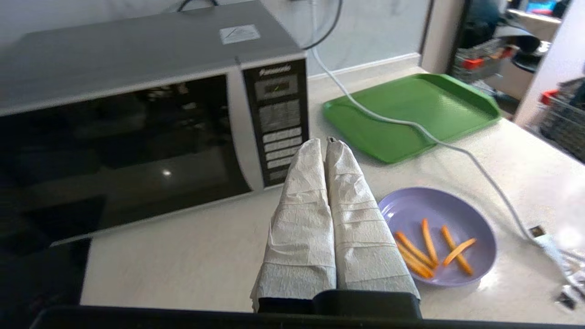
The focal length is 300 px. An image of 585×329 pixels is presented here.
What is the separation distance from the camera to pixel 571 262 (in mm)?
471

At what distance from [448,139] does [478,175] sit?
12.1cm

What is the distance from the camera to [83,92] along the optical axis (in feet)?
1.277

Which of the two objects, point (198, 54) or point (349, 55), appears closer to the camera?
point (198, 54)

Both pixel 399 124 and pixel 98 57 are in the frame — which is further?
pixel 399 124

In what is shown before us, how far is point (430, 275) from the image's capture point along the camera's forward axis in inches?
17.94

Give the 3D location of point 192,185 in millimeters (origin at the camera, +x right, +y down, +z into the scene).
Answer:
(-176, 33, 511)

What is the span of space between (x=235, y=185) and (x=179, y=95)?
0.634ft

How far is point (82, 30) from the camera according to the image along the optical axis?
1.885 ft

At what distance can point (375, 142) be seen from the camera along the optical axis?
0.721 m

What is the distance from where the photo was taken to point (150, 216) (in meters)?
0.535

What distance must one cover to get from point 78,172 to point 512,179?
2.586ft

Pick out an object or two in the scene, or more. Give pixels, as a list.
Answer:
- cable (456, 148)

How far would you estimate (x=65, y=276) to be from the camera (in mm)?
503

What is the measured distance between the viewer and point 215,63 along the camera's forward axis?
1.365ft

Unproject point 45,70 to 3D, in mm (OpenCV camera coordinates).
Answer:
(-386, -148, 453)

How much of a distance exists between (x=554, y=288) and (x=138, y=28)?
83.4 centimetres
